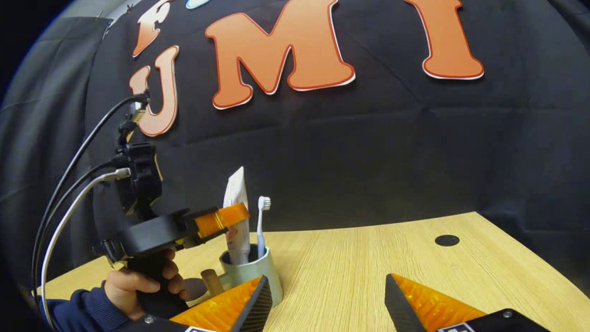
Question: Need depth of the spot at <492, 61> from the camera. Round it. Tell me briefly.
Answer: From where the picture was taken, the spot at <492, 61> is about 14 inches away.

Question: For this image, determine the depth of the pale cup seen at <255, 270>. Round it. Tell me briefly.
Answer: Along the camera's viewing axis, the pale cup seen at <255, 270> is 11 inches out.

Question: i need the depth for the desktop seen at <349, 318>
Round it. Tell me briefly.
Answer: In camera coordinates, the desktop seen at <349, 318> has a depth of 10 inches.

